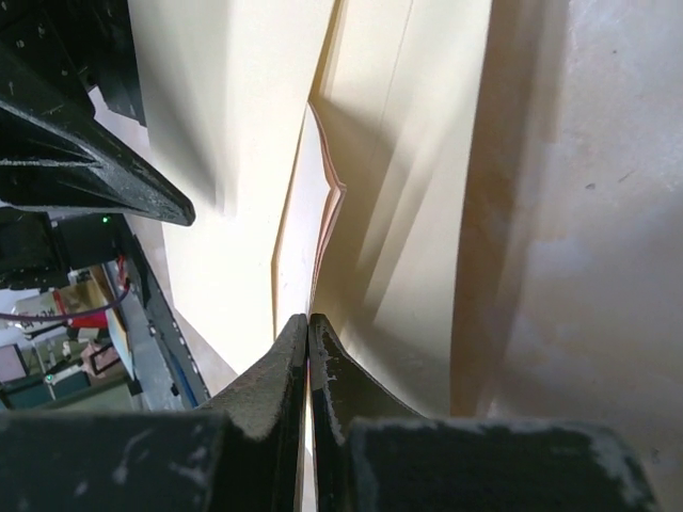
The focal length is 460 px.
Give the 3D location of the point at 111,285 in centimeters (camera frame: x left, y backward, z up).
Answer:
(41.0, -80.3, -5.2)

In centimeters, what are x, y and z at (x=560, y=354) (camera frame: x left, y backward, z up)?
(-4.4, -9.3, -2.0)

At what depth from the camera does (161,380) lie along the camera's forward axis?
61.7 cm

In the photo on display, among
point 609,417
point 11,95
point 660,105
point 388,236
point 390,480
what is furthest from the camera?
point 11,95

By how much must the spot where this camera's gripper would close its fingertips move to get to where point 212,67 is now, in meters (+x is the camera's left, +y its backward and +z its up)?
(0.032, 0.000, 0.083)

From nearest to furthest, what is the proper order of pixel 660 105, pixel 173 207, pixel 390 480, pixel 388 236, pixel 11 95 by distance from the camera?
pixel 390 480 → pixel 660 105 → pixel 388 236 → pixel 11 95 → pixel 173 207

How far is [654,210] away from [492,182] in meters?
0.03

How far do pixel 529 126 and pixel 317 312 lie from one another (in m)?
0.08

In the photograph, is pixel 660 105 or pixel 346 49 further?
pixel 346 49

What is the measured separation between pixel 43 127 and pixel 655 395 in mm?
174

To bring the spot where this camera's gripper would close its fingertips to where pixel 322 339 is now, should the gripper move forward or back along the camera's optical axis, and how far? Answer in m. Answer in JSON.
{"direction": "back", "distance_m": 0.033}

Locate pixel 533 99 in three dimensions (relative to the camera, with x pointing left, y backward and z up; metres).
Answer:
(-0.034, -0.083, 0.028)

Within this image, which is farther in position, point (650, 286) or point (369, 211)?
point (369, 211)

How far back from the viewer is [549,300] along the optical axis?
9.2cm

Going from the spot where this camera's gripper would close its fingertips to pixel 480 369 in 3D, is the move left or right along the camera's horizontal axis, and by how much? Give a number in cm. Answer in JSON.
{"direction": "right", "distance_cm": 4.4}

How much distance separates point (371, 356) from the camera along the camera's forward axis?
13.0 cm

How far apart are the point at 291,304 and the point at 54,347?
148.68 inches

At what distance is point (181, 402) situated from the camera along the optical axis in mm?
498

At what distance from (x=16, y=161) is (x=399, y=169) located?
143mm

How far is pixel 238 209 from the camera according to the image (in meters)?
0.17

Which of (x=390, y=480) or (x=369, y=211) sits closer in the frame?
(x=390, y=480)

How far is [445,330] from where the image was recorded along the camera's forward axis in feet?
0.36

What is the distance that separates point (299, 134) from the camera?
0.414 feet

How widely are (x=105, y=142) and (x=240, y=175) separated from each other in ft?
0.15

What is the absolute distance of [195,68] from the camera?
0.517 ft

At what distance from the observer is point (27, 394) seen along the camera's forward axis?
11.440ft

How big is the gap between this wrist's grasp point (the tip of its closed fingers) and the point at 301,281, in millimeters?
15
